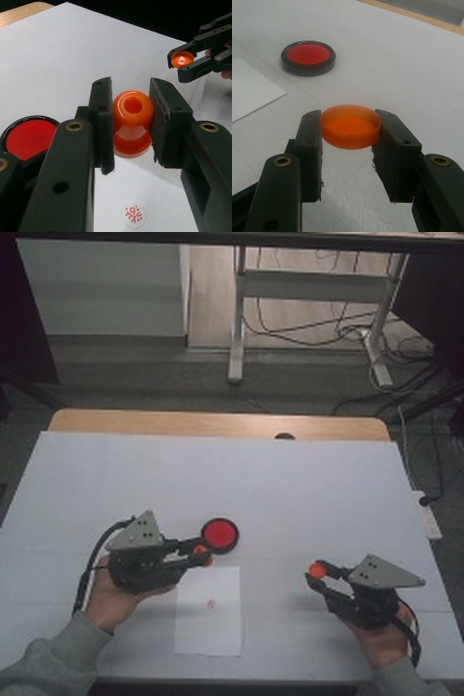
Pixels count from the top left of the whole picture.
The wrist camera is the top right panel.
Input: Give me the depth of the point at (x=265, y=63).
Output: The depth of the point at (x=265, y=63) is 261 millimeters.
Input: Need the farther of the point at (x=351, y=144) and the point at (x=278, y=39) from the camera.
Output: Between the point at (x=351, y=144) and the point at (x=278, y=39), the one lying at greater depth is the point at (x=278, y=39).
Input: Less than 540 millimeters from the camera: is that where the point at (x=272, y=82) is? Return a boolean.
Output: true
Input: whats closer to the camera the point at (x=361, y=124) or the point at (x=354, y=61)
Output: Measured from the camera, the closer of the point at (x=361, y=124) and the point at (x=354, y=61) is the point at (x=361, y=124).
